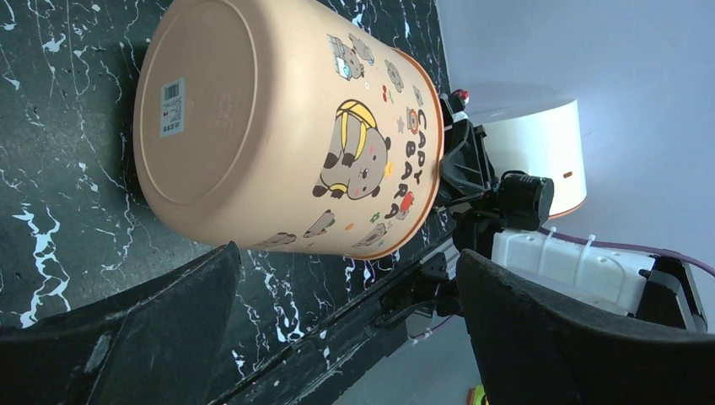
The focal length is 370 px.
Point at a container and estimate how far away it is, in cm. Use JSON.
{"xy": [289, 126], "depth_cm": 22.5}
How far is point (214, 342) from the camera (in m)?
0.12
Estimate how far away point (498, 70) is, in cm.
73.8
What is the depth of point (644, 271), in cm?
41.2
